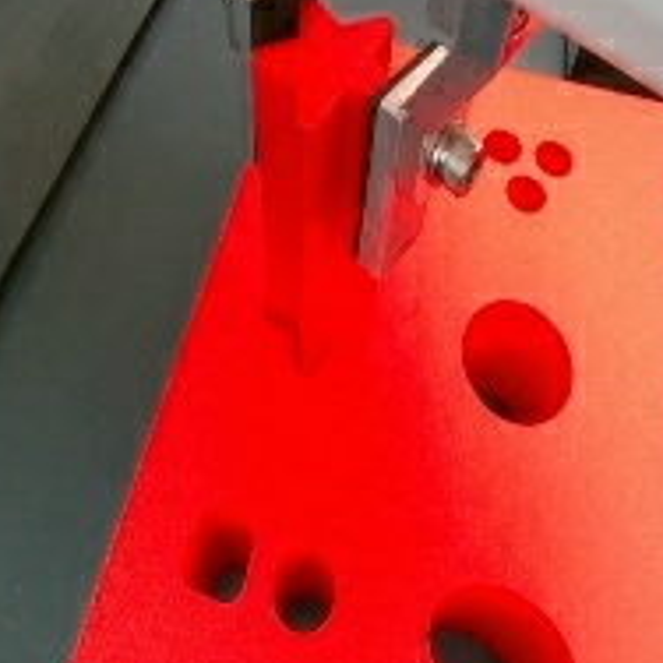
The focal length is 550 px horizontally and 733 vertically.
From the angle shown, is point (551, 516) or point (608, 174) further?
point (608, 174)

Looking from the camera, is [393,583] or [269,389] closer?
[393,583]

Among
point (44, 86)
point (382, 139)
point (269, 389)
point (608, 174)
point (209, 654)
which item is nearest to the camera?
point (382, 139)

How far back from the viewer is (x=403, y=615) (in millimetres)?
154

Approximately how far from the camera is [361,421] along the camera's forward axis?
176 millimetres

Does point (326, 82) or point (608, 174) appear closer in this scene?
point (326, 82)

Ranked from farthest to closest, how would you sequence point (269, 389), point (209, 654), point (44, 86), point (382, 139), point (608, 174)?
point (44, 86) → point (608, 174) → point (269, 389) → point (209, 654) → point (382, 139)

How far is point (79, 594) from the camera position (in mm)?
199

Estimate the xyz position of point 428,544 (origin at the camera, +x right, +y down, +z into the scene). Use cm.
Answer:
(2.7, 4.5, 16.1)

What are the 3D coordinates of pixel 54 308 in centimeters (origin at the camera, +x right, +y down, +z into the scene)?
(-12.8, -0.8, 24.6)

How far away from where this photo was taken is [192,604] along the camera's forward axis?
0.499 ft

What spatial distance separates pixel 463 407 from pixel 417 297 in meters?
0.033

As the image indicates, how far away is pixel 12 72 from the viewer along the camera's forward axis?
25.6cm

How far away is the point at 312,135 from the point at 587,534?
11.7 centimetres

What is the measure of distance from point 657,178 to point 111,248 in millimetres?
237

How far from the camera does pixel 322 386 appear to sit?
0.180m

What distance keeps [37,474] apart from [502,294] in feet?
0.611

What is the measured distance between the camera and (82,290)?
0.250m

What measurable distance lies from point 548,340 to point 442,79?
0.351ft

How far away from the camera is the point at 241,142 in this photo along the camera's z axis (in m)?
0.290

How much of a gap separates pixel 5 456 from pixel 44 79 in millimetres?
146

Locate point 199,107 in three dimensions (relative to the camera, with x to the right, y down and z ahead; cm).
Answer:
(-7.4, -9.4, 30.0)

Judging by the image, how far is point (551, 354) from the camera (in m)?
0.195
